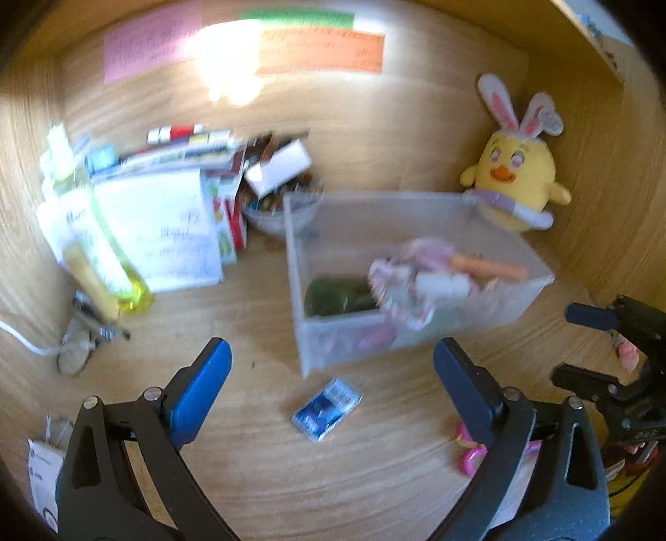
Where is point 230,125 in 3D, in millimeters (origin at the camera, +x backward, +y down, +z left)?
(-280, -191, 136)

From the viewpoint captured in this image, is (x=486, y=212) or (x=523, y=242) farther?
(x=486, y=212)

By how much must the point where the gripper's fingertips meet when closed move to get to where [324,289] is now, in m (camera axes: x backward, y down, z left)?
(-0.051, -0.020, 0.006)

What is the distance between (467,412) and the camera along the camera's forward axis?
0.070m

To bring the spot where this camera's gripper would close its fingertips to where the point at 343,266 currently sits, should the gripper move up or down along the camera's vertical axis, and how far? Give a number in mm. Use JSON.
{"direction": "up", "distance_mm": 38}

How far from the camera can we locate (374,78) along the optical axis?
0.281 meters

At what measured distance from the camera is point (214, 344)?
3.86 inches

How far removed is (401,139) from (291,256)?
11.51 inches

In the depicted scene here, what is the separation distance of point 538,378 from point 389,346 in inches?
7.04

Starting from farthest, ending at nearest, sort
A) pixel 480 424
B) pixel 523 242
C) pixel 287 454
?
pixel 523 242 > pixel 287 454 > pixel 480 424

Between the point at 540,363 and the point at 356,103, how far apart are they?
40.3 centimetres

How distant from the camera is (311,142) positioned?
32.9 centimetres

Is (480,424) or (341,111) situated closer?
(480,424)

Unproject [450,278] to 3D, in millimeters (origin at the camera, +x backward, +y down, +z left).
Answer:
(-216, 8, -107)

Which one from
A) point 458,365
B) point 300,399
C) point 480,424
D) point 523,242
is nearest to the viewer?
point 480,424

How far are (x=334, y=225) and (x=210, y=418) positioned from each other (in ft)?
0.776

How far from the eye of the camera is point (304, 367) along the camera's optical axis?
0.188m

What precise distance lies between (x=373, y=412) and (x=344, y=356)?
52 mm

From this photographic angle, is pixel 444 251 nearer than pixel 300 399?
No

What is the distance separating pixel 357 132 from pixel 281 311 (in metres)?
0.271

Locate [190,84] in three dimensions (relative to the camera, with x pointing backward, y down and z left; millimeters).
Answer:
(-222, -234, 181)

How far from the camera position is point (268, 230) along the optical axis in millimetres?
306

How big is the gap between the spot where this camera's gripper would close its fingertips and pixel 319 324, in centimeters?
1.9

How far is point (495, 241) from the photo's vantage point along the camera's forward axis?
0.277 m

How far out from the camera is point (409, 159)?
384mm

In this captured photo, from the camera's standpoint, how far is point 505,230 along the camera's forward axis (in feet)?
0.839

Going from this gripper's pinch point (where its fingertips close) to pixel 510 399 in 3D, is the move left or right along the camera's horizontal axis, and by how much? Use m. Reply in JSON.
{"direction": "right", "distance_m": 0.058}
